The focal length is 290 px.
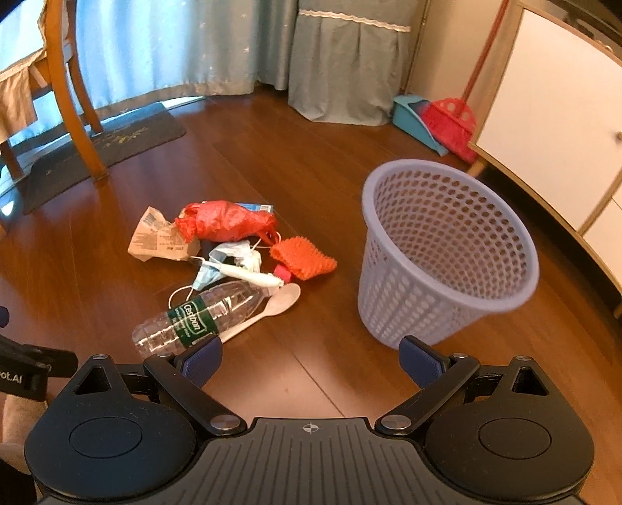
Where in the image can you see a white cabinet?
(552,116)

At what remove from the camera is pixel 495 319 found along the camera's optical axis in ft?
1.493

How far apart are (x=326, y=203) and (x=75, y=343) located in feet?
1.992

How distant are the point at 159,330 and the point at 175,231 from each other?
0.189m

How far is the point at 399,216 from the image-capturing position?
41.5 centimetres

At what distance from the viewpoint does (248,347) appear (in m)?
0.420

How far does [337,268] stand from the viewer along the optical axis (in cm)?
52.5

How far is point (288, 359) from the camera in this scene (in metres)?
0.412

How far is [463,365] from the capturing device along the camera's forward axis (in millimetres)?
77

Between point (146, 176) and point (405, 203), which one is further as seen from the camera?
point (146, 176)

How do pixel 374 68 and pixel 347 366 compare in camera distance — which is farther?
pixel 374 68

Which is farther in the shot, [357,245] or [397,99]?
[397,99]

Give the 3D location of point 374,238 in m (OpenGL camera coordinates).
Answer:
(0.068, 0.028, -0.285)

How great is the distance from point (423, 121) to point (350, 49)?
1.194ft

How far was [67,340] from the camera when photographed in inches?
14.81

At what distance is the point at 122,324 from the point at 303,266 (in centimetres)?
33.5

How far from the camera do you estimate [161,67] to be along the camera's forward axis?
78.2cm

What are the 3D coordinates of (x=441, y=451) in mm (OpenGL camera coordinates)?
(27, -37, -43)
